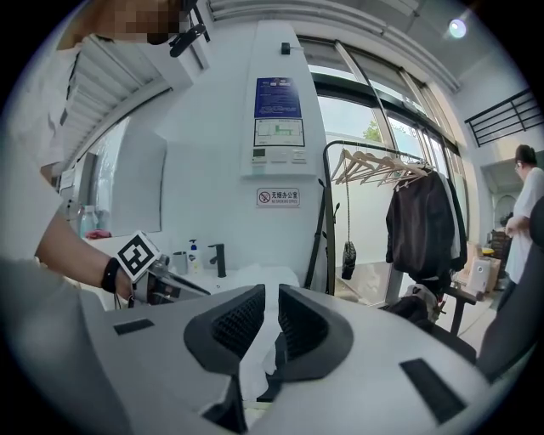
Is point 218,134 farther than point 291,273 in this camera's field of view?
Yes

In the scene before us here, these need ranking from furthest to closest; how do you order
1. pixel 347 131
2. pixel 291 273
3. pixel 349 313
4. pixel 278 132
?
pixel 347 131
pixel 278 132
pixel 291 273
pixel 349 313

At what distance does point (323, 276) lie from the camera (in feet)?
2.271

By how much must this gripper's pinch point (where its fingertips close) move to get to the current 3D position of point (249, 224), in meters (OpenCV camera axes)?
(-0.122, -0.029, 0.630)

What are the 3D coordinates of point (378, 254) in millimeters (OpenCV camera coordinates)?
(1000, 317, 971)

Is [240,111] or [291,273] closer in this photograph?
[291,273]

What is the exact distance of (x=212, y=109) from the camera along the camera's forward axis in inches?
28.76

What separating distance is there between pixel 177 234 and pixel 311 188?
2.971ft

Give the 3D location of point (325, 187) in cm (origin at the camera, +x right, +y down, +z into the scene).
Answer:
(29.4, -18.0, 65.0)

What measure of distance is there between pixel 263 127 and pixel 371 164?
708 millimetres

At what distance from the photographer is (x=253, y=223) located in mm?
736

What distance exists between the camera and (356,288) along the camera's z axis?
47.48 inches

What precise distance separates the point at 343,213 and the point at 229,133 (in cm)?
98.1

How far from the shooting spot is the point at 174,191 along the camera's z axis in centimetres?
73.4

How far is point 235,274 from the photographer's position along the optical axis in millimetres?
664

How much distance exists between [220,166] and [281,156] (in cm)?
38.1

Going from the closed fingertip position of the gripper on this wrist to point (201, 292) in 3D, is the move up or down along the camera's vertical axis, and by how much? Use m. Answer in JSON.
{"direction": "down", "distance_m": 0.090}

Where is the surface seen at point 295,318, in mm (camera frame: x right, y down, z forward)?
(17, 72, 80)

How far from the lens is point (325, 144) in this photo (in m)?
0.688

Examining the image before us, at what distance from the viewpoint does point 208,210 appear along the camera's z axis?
0.736m

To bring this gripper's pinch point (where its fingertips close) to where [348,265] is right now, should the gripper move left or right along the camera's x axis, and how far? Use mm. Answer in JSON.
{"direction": "right", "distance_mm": 400}

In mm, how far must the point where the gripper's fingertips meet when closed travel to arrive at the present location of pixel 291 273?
533

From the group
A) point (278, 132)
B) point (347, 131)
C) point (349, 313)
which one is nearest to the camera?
point (349, 313)

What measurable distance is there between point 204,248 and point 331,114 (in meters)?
1.792

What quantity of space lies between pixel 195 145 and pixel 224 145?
8.71 inches

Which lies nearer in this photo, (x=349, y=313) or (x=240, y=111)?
(x=349, y=313)

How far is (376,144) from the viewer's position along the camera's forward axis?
1084 millimetres
